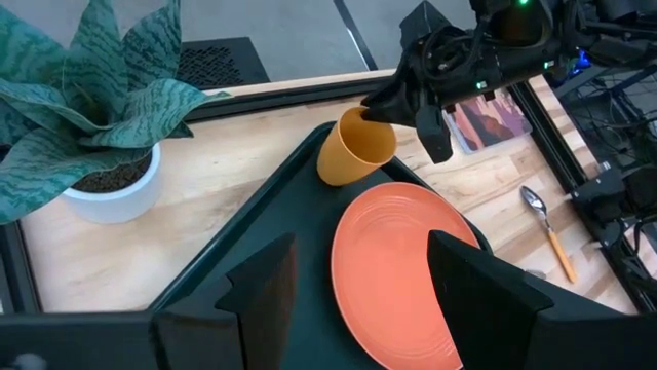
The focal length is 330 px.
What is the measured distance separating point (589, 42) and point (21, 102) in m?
0.416

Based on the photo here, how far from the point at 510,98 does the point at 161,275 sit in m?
0.758

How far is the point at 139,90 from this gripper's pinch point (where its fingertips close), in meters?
0.224

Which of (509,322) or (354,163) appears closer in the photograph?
(509,322)

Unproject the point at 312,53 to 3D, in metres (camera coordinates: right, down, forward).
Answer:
(-0.096, -0.677, 1.672)

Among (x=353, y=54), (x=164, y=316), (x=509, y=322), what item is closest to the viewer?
(x=164, y=316)

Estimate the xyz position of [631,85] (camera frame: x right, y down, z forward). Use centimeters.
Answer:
(228.0, -77.9, 249.9)

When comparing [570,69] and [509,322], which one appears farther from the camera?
[570,69]

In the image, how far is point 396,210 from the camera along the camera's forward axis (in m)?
0.479

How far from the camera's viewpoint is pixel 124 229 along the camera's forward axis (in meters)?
0.344

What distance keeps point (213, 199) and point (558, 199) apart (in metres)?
0.675

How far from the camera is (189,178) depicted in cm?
39.0

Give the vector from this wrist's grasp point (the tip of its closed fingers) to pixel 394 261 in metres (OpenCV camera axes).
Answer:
(0.076, 0.080, 0.344)

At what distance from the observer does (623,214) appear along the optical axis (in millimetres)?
637

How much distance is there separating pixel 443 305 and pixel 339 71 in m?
1.722

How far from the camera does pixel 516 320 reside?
0.063 meters

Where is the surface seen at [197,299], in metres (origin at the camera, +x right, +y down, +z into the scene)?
(-0.026, 0.021, 0.063)

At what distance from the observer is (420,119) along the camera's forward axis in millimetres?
314

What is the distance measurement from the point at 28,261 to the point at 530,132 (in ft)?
2.770

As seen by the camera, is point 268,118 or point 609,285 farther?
point 609,285

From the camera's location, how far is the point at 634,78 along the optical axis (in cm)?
241.5

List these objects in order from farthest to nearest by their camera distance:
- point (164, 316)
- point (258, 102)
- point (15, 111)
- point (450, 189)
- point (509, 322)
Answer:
1. point (450, 189)
2. point (258, 102)
3. point (15, 111)
4. point (509, 322)
5. point (164, 316)

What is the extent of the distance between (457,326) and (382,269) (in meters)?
0.363

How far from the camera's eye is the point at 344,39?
1.808 meters

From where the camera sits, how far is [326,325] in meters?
0.391

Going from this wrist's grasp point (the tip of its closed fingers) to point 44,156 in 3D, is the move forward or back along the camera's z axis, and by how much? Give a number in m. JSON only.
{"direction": "forward", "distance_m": 0.097}

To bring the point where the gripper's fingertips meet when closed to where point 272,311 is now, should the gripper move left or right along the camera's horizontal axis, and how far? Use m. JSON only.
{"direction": "left", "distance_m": 0.024}
